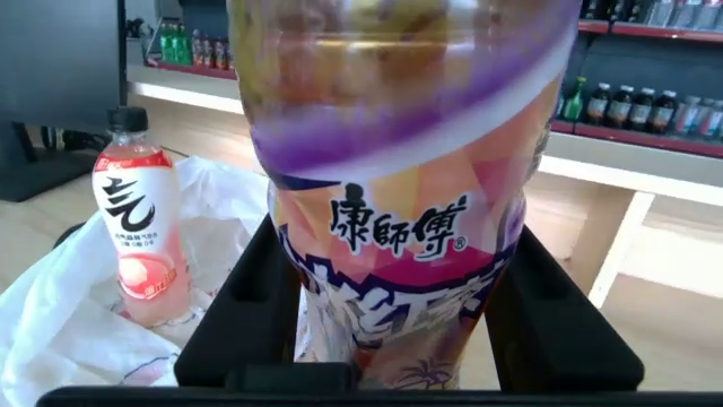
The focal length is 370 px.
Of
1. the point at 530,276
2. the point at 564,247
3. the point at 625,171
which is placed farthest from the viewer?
the point at 564,247

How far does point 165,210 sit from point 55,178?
1.623 feet

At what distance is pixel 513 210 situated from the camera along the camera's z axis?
0.074 m

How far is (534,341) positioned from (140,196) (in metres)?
0.327

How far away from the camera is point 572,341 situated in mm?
71

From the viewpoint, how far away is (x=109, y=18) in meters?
0.545

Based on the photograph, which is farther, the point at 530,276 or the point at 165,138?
the point at 165,138

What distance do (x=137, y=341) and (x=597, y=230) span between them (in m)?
0.542

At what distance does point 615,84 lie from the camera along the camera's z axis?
5.586 feet

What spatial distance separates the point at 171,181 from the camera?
1.101 ft

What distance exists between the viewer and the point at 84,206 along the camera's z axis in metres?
0.601

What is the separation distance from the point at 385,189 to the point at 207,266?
0.439 m

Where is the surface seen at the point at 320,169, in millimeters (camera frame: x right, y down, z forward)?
(-7, -6, 64)

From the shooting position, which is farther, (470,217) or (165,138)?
(165,138)

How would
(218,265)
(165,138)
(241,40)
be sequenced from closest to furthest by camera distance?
(241,40) → (218,265) → (165,138)

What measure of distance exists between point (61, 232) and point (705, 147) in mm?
2066

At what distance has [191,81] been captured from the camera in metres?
0.609

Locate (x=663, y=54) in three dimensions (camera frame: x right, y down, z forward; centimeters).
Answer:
(131.2, -65.1, 160.2)

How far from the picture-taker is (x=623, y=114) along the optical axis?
157.9cm

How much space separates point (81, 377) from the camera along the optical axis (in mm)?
307

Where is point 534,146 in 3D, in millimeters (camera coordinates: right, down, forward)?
(32, -11, 68)

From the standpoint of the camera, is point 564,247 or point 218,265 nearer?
point 218,265

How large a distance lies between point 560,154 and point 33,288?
551 millimetres
